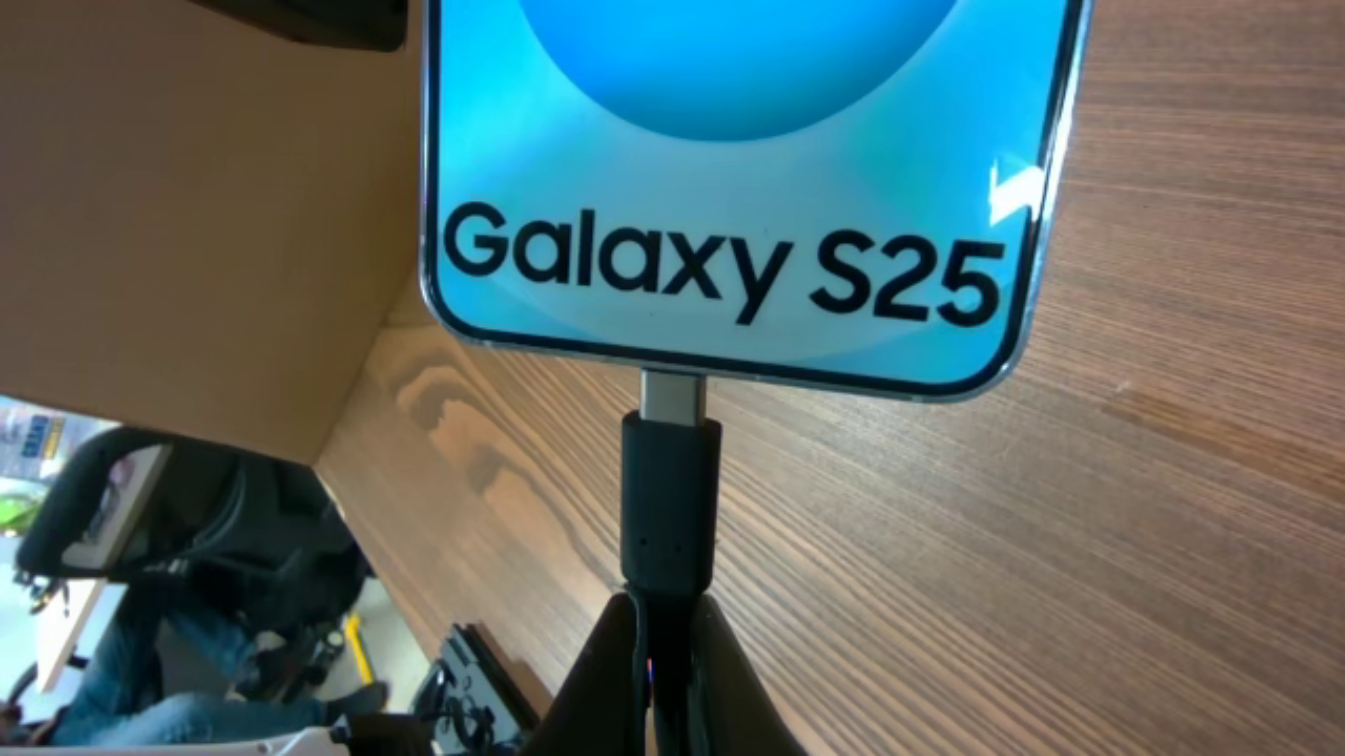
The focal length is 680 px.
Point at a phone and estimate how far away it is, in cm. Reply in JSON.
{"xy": [740, 181], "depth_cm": 7.1}
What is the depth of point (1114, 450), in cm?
31.4
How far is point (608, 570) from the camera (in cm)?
49.0
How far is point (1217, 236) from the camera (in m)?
0.315
